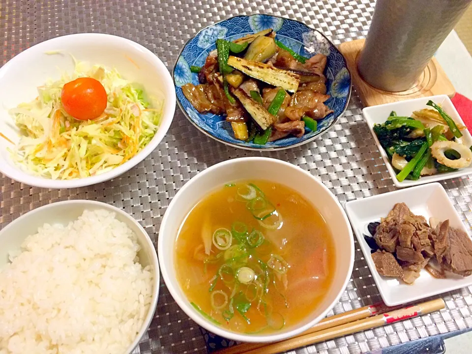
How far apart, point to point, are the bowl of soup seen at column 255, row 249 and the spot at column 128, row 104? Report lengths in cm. 15.8 centimeters
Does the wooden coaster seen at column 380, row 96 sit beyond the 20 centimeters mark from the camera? Yes
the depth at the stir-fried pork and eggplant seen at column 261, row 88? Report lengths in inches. 15.1 inches
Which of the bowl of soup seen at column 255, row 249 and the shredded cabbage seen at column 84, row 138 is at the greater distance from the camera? The shredded cabbage
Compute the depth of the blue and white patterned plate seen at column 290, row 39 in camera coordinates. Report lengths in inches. 16.3 inches
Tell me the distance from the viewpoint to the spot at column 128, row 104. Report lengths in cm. 35.5 centimeters
